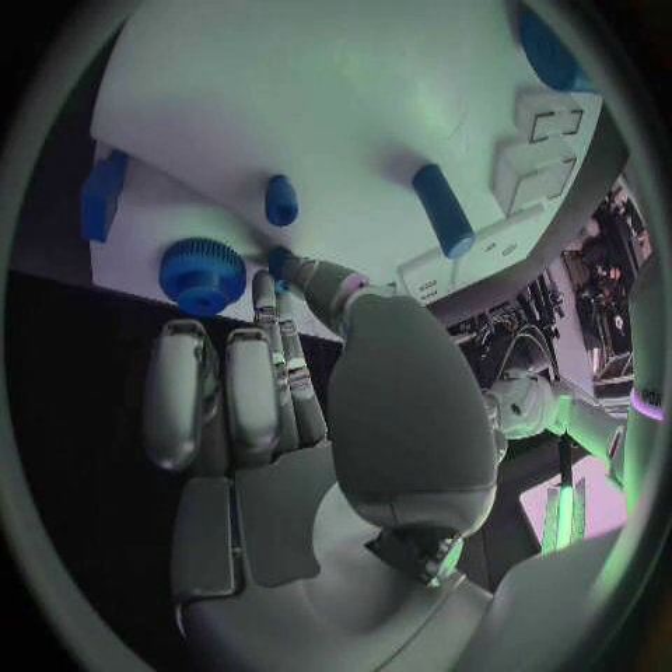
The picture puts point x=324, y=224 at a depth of 97 millimetres.
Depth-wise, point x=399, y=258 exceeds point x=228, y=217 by 73 millimetres.
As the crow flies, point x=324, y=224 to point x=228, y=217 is 52 millimetres.
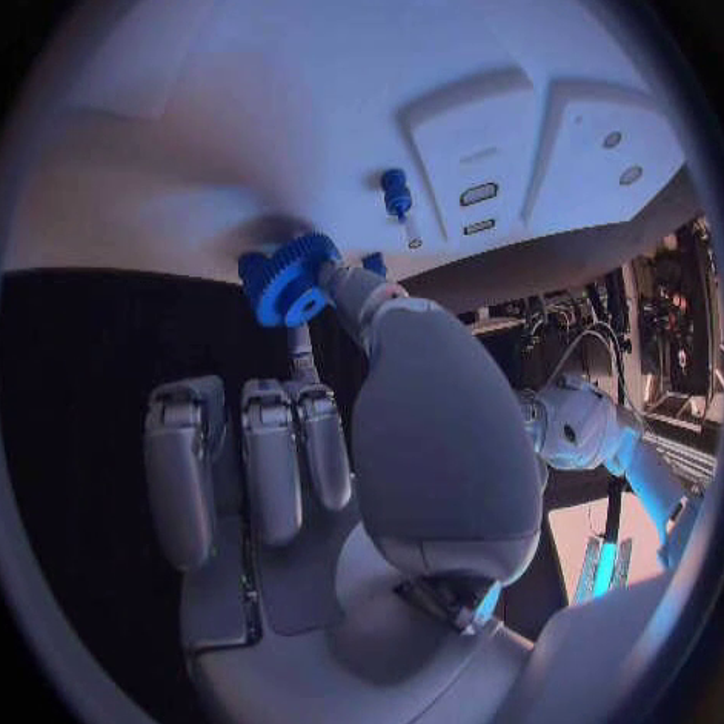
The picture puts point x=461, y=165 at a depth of 72 millimetres.
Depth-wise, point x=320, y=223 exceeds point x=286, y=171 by 42 millimetres.
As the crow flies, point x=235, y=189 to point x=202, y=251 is 53 millimetres.
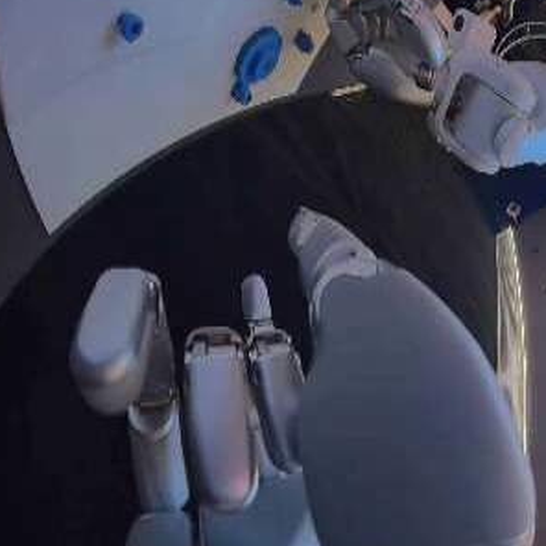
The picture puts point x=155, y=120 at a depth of 217 millimetres.
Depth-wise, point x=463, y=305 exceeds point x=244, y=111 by 797 millimetres.
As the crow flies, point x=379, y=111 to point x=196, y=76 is 1547 millimetres.
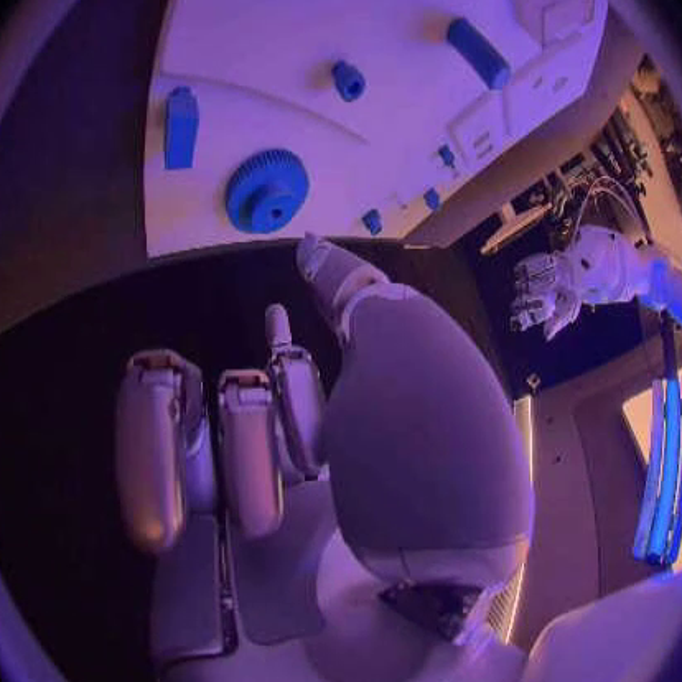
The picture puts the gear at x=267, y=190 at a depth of 122 millimetres.
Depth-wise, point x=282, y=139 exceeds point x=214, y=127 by 30 millimetres.
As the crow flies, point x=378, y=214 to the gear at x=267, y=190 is 163 millimetres.
